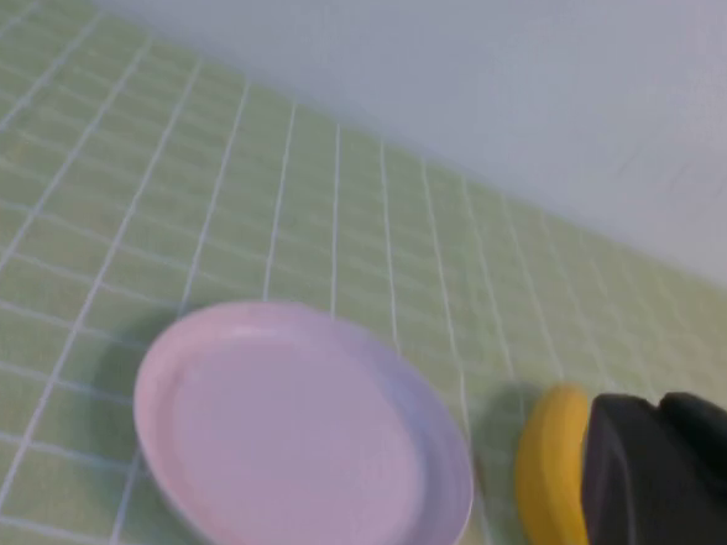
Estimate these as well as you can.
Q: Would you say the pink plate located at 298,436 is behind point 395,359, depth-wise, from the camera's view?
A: No
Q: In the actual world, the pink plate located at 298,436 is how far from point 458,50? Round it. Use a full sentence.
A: The real-world distance between the pink plate located at 298,436 and point 458,50 is approximately 44 cm.
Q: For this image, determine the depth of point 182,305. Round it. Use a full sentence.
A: In this image, the depth of point 182,305 is roughly 43 cm.
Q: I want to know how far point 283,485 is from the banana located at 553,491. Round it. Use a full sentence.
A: From point 283,485 to the banana located at 553,491 it is 14 cm.
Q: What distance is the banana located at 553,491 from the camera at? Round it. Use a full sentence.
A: The distance from the camera to the banana located at 553,491 comes out to 39 cm.
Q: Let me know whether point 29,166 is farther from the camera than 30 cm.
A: Yes
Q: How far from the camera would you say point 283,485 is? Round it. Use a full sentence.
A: The camera is separated from point 283,485 by 36 cm.
